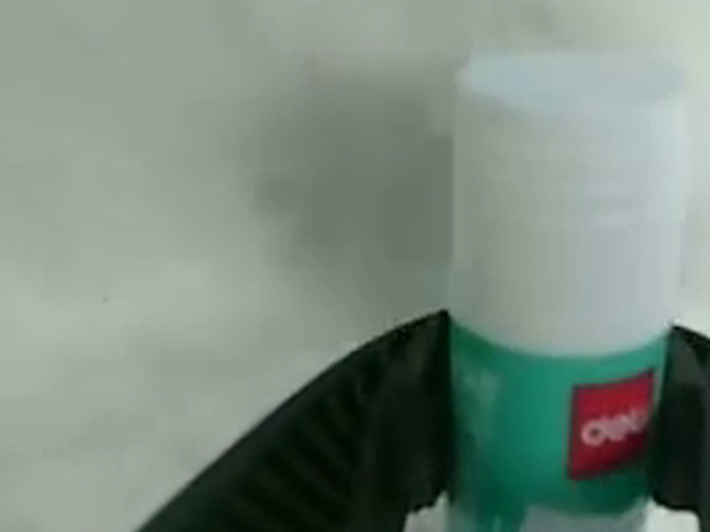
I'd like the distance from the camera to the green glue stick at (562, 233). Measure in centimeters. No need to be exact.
11
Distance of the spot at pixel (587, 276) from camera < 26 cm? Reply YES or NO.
YES
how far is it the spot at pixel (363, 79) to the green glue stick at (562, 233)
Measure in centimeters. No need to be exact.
4
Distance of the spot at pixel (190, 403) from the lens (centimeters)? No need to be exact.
15
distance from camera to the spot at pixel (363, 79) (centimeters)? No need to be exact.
14
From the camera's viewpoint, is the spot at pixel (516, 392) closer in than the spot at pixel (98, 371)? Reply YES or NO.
YES
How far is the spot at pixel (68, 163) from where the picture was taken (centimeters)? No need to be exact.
14
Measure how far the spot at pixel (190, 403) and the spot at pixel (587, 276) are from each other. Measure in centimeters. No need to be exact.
6
